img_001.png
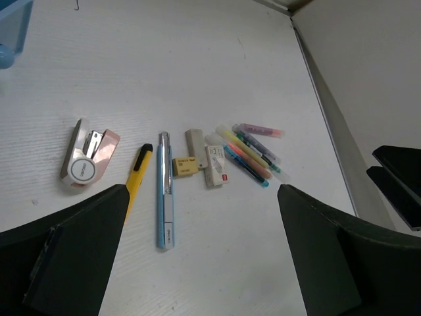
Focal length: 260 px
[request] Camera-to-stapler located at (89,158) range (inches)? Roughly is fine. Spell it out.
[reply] Nine inches
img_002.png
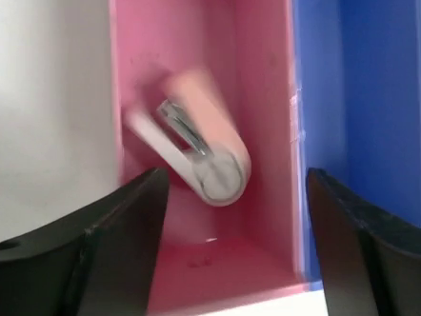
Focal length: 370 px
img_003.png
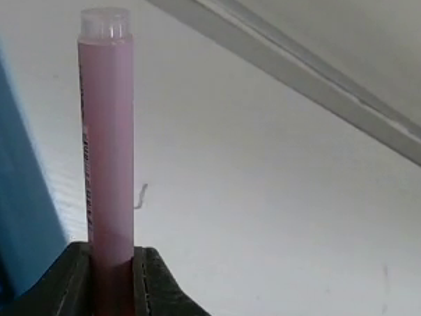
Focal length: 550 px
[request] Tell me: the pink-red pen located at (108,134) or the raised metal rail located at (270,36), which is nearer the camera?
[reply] The pink-red pen
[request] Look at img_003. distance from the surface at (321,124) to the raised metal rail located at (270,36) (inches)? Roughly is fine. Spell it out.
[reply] Three inches
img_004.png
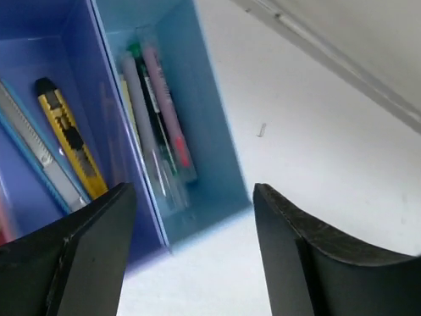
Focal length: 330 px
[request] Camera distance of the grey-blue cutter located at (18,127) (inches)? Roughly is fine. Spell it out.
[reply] Nine inches
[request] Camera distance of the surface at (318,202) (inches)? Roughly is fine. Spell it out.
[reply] Fifteen inches
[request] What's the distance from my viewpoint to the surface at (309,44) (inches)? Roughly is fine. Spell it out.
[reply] Sixteen inches
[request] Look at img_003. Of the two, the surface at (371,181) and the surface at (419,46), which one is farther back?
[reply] The surface at (371,181)
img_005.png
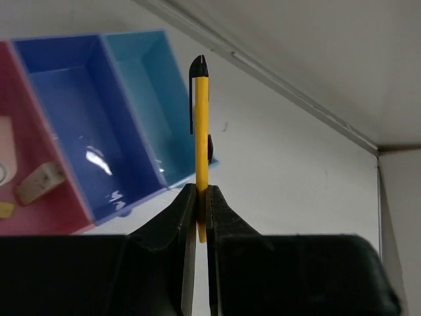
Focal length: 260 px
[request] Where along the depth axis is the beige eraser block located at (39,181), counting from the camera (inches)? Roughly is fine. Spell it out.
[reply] Nine inches
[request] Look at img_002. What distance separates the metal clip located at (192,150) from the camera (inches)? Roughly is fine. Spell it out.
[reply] Eight inches
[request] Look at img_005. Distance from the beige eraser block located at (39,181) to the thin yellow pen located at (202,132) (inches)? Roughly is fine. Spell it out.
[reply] Seven inches
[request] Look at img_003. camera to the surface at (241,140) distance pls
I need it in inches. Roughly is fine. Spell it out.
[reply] Fifteen inches
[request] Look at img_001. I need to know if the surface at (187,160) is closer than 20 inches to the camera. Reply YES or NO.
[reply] YES
